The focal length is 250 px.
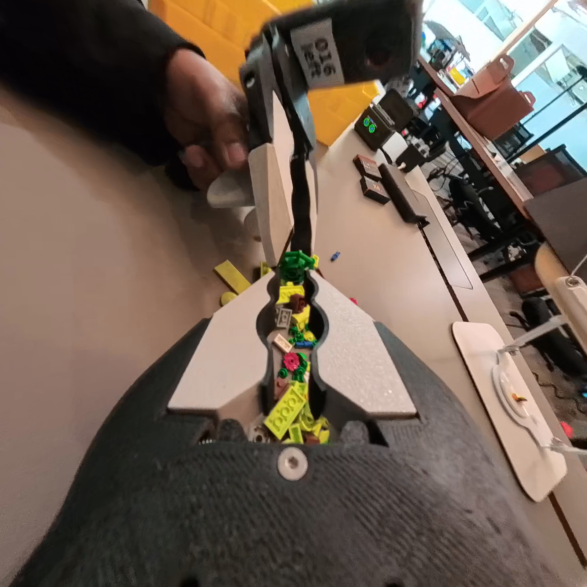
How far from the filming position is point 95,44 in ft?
0.585

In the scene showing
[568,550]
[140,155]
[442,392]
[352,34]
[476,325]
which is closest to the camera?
[442,392]

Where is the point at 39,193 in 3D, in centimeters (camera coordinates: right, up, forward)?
(-16.9, 6.7, 16.3)

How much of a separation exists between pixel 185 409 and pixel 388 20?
0.222 meters

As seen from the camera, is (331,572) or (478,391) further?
(478,391)

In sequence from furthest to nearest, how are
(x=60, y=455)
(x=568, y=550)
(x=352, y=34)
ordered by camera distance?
(x=568, y=550) → (x=352, y=34) → (x=60, y=455)

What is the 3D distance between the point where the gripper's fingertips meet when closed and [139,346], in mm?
108

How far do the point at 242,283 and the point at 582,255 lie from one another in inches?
15.09

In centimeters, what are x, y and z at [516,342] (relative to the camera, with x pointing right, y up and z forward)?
(35.0, -7.7, 38.6)

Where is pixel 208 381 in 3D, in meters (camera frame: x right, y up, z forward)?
(-0.024, -0.025, 0.071)

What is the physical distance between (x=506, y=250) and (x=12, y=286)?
4298 mm

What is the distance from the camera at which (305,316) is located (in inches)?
8.84

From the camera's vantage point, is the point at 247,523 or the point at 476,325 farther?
the point at 476,325

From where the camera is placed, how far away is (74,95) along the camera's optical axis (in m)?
0.200

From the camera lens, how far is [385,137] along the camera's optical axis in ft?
1.712

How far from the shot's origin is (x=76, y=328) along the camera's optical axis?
0.468 feet

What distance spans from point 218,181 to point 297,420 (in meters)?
0.175

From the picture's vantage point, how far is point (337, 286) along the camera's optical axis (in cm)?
28.2

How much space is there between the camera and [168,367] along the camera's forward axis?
0.245 feet

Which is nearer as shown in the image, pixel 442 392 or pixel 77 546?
pixel 77 546

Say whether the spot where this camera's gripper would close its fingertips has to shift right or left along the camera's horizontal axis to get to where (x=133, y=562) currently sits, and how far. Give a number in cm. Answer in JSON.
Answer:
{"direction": "left", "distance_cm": 2.5}

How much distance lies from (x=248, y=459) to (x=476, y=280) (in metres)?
0.631

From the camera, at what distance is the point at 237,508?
0.144 feet

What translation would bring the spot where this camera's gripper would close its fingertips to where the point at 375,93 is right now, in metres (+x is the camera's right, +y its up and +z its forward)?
(0.121, 0.279, 0.209)

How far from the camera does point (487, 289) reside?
2.743 metres

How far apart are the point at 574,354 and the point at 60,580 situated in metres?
2.354

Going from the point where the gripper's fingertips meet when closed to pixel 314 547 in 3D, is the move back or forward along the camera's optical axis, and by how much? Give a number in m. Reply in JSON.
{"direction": "back", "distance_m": 0.113}
